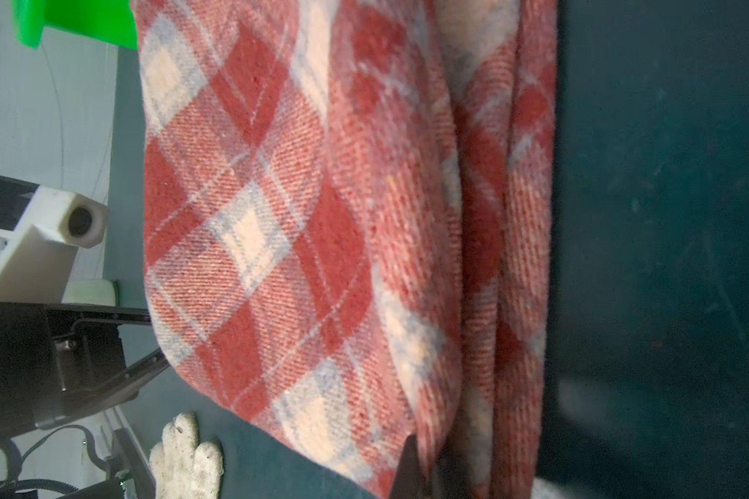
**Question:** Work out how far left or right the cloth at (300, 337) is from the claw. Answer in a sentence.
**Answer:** The off-center distance of the cloth at (300, 337) from the gripper centerline is 49 mm to the left.

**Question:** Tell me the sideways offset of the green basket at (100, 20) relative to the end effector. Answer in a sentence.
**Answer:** The TCP must translate sideways to align with the green basket, by 250 mm to the left.

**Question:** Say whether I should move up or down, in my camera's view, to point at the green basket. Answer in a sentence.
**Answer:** To face the green basket head-on, the arm should shift in its camera frame up.

